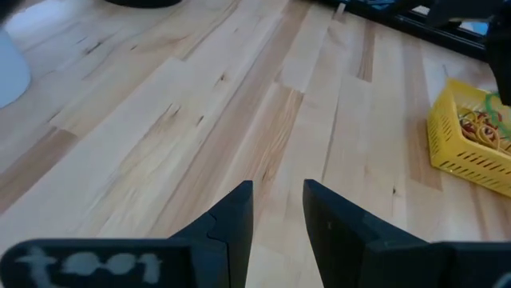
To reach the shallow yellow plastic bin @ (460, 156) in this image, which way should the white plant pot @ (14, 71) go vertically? down
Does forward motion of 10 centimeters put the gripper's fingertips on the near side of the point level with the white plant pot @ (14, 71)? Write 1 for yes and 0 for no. 1
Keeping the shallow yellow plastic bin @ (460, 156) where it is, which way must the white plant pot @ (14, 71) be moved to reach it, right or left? right
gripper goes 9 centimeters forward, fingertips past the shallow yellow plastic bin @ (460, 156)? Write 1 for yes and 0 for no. 0
